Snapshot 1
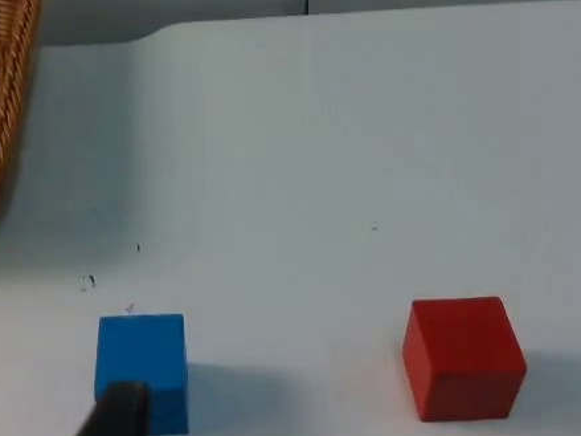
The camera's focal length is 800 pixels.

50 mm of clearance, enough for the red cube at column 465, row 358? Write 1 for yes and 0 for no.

0

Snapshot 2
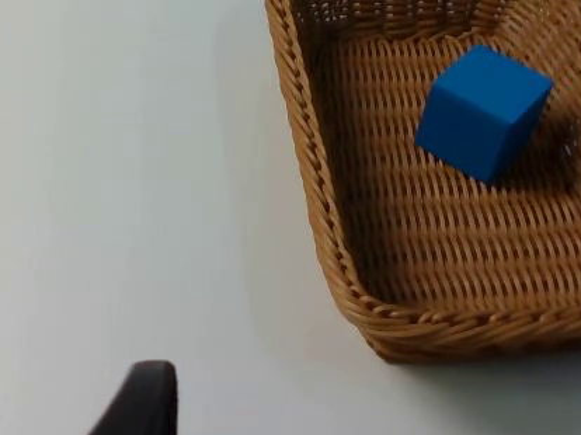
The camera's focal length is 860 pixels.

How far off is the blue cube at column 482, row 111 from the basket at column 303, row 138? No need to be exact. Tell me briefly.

Looks like 102 mm.

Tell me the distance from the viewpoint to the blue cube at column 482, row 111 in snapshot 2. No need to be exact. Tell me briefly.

Roughly 481 mm.

